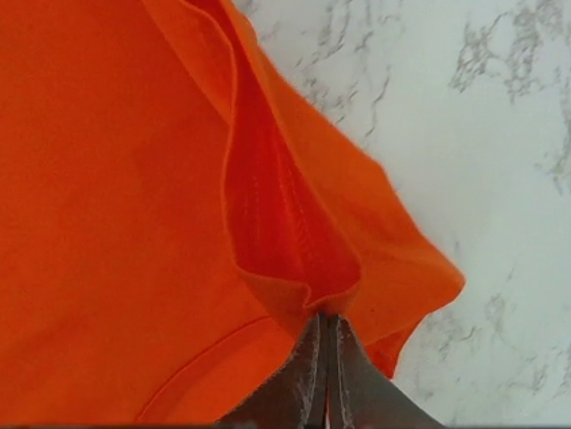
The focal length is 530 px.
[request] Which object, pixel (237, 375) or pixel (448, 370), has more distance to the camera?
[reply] pixel (448, 370)
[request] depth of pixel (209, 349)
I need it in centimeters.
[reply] 28.4
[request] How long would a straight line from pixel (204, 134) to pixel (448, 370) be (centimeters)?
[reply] 21.3
